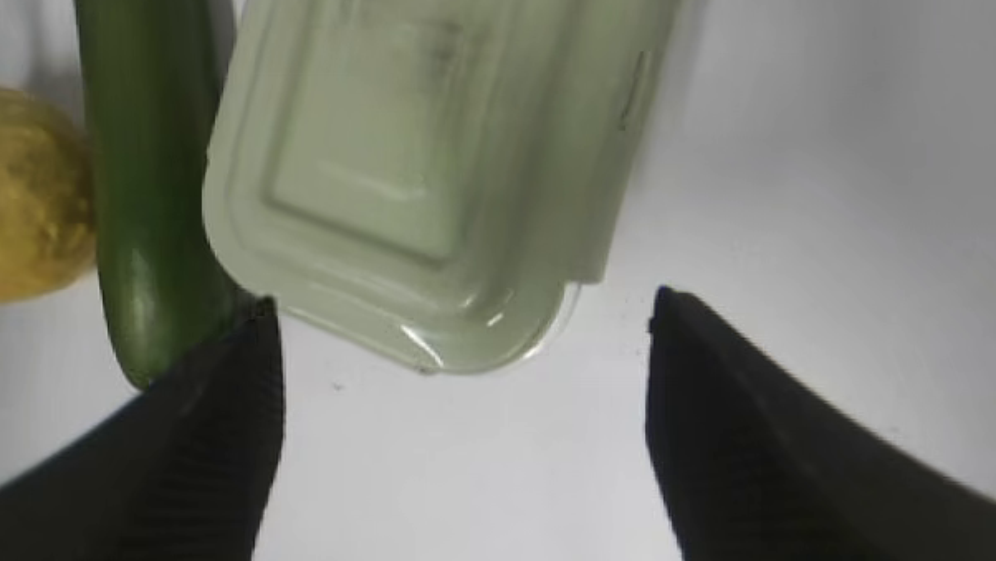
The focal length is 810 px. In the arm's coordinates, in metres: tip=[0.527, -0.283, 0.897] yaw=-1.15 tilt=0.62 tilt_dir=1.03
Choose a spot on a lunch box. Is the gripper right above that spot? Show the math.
Lunch box: at (434, 63)
Spot straight below the gripper: (565, 312)
Offset right in the image ~ -0.029 m
Offset up in the image ~ 0.058 m
Image right, in the arm's axes = (cos(yaw), sin(yaw)) = (cos(-1.15), sin(-1.15)) = (0.408, -0.913)
Image up, in the arm's axes = (-sin(yaw), cos(yaw)) = (0.913, 0.408)
Move = offset right * image right + offset up * image up = -0.029 * (0.408, -0.913) + 0.058 * (0.913, 0.408) = (0.041, 0.050) m
Goal = tip + move = (0.527, -0.283) + (0.041, 0.050) = (0.568, -0.233) m
Length of the move = sqrt(0.041**2 + 0.050**2) = 0.065 m
Lined up (within 0.02 m)? 0.065 >= 0.02, so no
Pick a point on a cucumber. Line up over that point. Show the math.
Cucumber: at (143, 110)
Spot straight below the gripper: (565, 312)
Offset right in the image ~ -0.142 m
Offset up in the image ~ 0.057 m
Image right, in the arm's axes = (cos(yaw), sin(yaw)) = (cos(-1.15), sin(-1.15)) = (0.408, -0.913)
Image up, in the arm's axes = (-sin(yaw), cos(yaw)) = (0.913, 0.408)
Move = offset right * image right + offset up * image up = -0.142 * (0.408, -0.913) + 0.057 * (0.913, 0.408) = (-0.006, 0.153) m
Goal = tip + move = (0.527, -0.283) + (-0.006, 0.153) = (0.521, -0.130) m
Length of the move = sqrt((-0.006)**2 + 0.153**2) = 0.153 m
Lined up already (within 0.02 m)? 0.153 >= 0.02, so no
